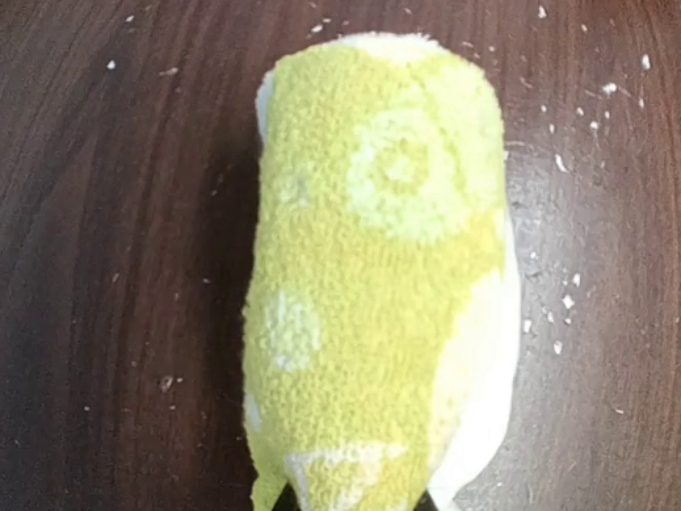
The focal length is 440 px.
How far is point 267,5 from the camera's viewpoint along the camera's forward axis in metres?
0.142

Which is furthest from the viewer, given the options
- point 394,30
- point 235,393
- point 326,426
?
point 394,30

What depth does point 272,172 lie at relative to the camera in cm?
7.5

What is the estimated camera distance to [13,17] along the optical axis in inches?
5.48

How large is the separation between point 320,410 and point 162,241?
0.274 ft

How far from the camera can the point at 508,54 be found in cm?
14.4

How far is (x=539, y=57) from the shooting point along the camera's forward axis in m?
0.144

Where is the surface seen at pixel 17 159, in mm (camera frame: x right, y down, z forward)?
(-117, -35, 128)

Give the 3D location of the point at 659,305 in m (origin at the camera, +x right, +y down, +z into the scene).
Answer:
(0.115, 0.017, 0.131)

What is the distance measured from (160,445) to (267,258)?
8.1cm

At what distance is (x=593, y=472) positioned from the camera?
12.0cm

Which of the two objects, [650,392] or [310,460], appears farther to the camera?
[650,392]

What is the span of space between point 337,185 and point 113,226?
9.0 centimetres

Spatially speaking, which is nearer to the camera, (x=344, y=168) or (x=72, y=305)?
(x=344, y=168)

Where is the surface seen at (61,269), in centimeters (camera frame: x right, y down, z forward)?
(-9.0, 0.4, 12.3)

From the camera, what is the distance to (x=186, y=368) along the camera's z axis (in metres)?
0.120

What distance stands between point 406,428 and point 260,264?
37 mm

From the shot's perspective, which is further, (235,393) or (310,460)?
(235,393)

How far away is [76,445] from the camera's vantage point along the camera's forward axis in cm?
11.4

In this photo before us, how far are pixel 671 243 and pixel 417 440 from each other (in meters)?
0.136

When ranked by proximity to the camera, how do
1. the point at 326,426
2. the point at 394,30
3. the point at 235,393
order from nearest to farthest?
the point at 326,426 < the point at 235,393 < the point at 394,30

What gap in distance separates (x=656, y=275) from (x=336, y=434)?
0.135 meters

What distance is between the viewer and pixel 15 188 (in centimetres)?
12.7
